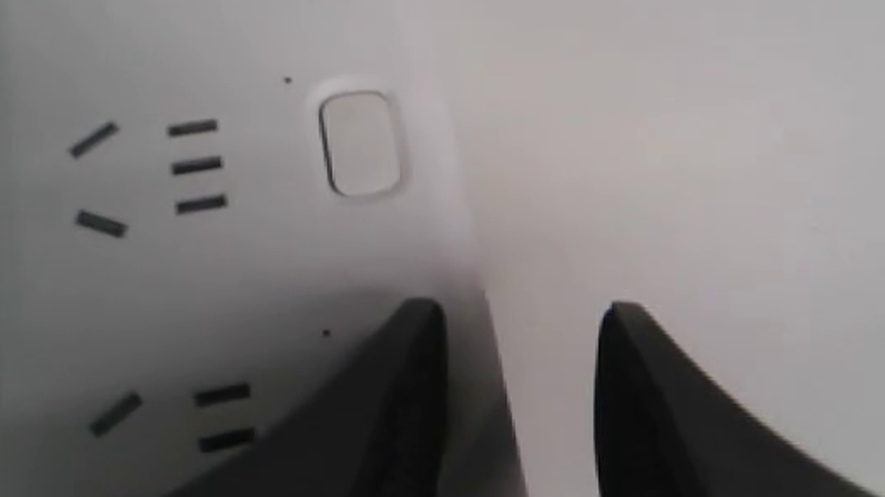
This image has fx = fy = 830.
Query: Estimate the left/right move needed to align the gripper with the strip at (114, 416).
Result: For the strip at (114, 416): 2.2 in to the left.
